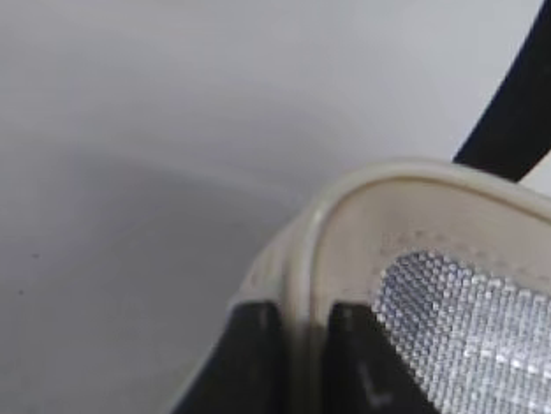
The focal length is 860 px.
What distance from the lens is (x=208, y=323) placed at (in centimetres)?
26.9

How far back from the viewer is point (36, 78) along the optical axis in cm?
28.1

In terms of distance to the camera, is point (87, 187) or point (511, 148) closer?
point (511, 148)

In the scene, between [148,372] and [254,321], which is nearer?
[254,321]

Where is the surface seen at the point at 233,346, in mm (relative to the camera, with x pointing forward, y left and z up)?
(105, 5, -16)

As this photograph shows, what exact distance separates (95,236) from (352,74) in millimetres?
107

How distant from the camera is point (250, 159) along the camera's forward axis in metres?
0.29

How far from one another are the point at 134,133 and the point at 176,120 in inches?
0.57

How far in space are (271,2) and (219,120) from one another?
5.2 cm

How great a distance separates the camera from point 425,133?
12.09 inches

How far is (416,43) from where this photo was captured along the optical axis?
0.32 meters

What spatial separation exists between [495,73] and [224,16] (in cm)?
10.4

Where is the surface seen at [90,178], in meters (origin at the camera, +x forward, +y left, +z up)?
(0.275, 0.059, 0.009)

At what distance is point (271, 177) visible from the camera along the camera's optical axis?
0.29 m

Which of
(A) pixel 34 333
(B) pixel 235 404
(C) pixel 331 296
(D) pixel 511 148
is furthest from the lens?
(A) pixel 34 333

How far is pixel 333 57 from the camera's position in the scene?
307 millimetres

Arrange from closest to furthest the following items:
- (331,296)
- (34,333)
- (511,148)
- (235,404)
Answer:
(235,404) < (331,296) < (511,148) < (34,333)

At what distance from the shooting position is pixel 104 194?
27.5 cm

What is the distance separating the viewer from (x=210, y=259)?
0.28m

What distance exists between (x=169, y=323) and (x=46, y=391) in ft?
0.13

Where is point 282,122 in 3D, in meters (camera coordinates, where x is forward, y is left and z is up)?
(0.295, -0.002, 0.029)

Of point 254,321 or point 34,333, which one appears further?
point 34,333

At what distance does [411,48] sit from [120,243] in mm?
129
